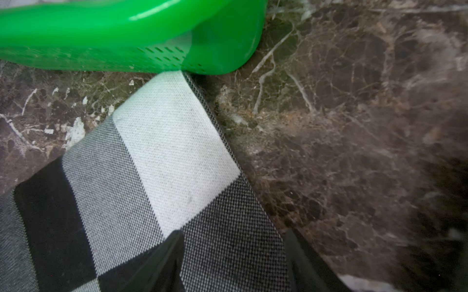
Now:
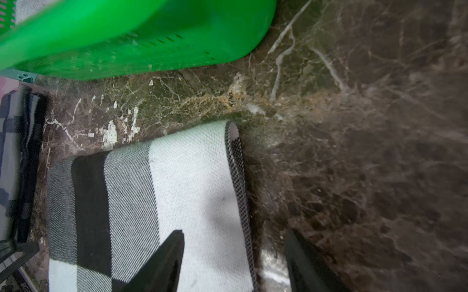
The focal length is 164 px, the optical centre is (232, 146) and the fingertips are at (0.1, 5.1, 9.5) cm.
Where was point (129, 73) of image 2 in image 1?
[106, 69]
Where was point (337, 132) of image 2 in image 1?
[306, 144]
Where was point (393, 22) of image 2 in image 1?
[347, 64]
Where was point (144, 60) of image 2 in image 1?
[132, 61]
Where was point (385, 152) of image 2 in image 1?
[340, 163]
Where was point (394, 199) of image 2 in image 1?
[346, 199]
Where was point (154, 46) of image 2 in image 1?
[149, 52]
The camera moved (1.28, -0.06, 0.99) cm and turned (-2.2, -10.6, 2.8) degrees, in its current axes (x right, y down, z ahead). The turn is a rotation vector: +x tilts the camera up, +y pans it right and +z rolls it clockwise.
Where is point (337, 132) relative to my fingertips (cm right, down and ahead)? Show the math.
Match in image 1: (306, 144)
Lens distortion: small
With the camera's turn undone = (306, 144) rotated by (2.2, 10.6, -2.8) degrees = (346, 132)
Shift in x = 346 − 337 = 9 px, too small to triangulate
Estimated depth ≈ 10.2 cm
Right of the camera = (x − centre x) × depth / focal length = (337 − 232) × 10.2 / 164 = 6.5 cm
Down from the camera = (y − centre y) × depth / focal length = (132 − 146) × 10.2 / 164 = -0.9 cm
From the fingertips = (right, down, depth) − fingertips = (6.5, -0.9, 10.2) − (0.1, 5.1, 9.5) = (6.4, -6.0, 0.7) cm
Between the fingers? no
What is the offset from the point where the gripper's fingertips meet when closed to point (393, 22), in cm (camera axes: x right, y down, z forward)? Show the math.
Match in image 1: (347, 64)
Lens distortion: small, but non-square pixels can throw off triangulation
Estimated depth ≈ 9.3 cm
Right of the camera ≈ 9.2 cm
Down from the camera ≈ -6.7 cm
From the fingertips = (right, down, depth) − fingertips = (9.2, -6.7, 9.3) − (0.1, 5.1, 9.5) = (9.1, -11.8, -0.2) cm
Between the fingers? no
